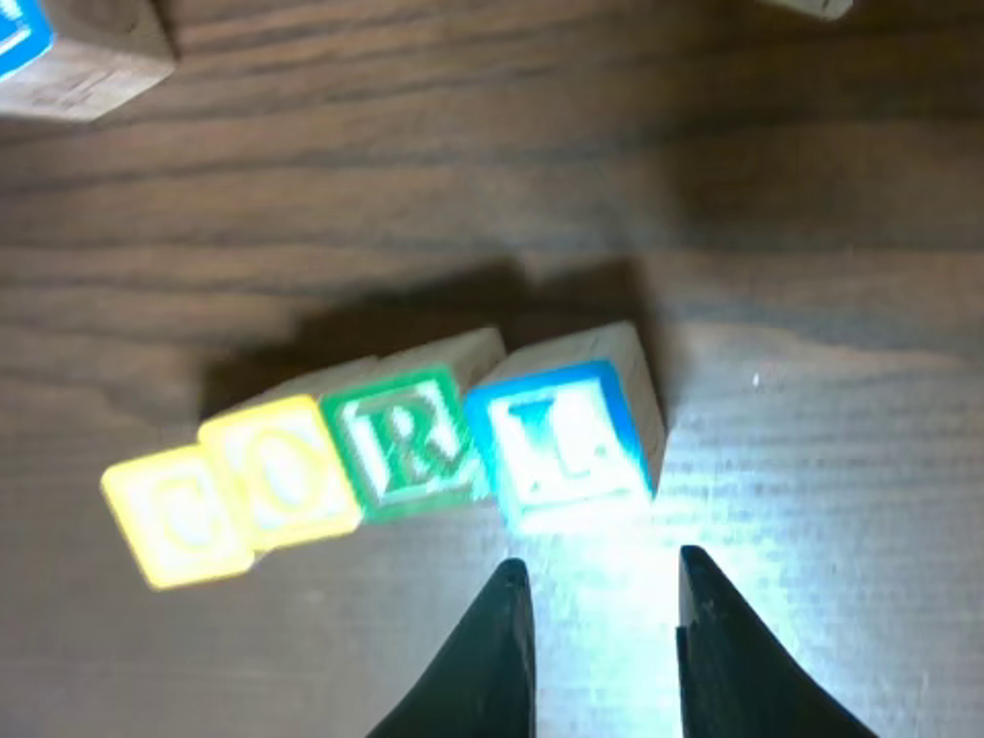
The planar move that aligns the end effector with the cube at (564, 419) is 0.4 cm to the left and 1.1 cm up.
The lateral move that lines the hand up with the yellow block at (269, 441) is 6.5 cm to the left.
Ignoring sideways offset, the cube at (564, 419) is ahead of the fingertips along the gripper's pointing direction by 3.5 cm.
